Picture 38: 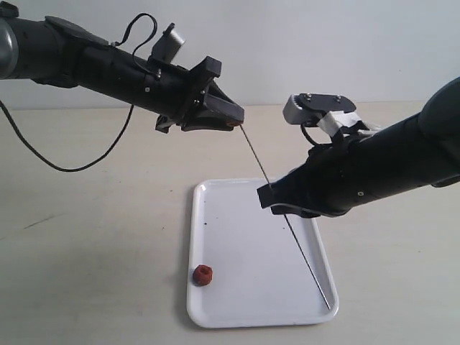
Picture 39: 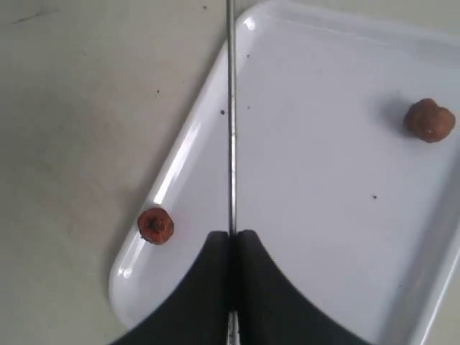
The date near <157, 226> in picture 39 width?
2.4 centimeters
